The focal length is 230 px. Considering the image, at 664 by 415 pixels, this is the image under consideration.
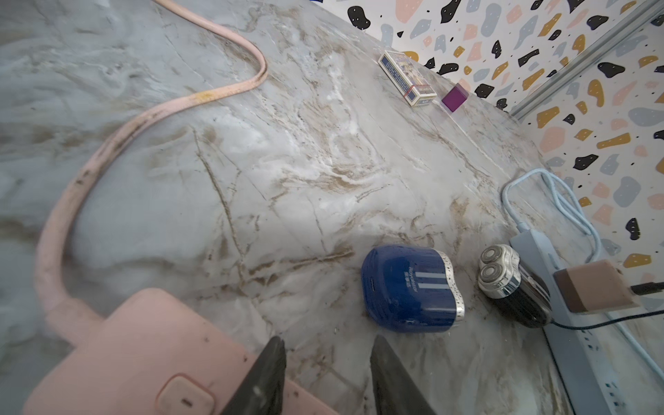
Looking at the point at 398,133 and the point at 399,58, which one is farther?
the point at 399,58

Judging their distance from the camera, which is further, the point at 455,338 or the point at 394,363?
the point at 455,338

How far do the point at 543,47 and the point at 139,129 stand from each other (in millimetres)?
787

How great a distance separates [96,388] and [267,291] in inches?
2.92

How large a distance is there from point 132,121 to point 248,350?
14.2 centimetres

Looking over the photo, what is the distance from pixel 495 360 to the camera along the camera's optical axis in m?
0.20

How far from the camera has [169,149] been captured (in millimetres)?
143

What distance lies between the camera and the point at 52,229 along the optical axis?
0.333ft

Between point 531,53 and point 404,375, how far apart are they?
763 millimetres

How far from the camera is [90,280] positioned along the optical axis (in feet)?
0.33

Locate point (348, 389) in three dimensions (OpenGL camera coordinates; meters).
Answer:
(0.012, -0.091, -0.131)

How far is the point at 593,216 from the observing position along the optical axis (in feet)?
1.81

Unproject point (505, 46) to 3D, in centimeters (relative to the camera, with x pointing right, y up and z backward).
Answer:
(39.2, 35.1, -51.4)

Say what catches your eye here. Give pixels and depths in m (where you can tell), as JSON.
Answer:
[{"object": "pink cable", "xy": [201, 97]}, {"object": "brown adapter", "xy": [592, 291], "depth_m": 0.225}, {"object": "black shaver", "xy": [509, 287], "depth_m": 0.207}, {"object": "pale power strip", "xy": [589, 359], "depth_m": 0.215}, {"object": "pink power strip", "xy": [136, 352]}]

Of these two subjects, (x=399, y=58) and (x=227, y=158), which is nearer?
(x=227, y=158)

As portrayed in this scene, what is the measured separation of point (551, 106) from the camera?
0.63m

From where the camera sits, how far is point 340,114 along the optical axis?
0.815ft

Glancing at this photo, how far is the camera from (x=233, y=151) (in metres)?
0.16
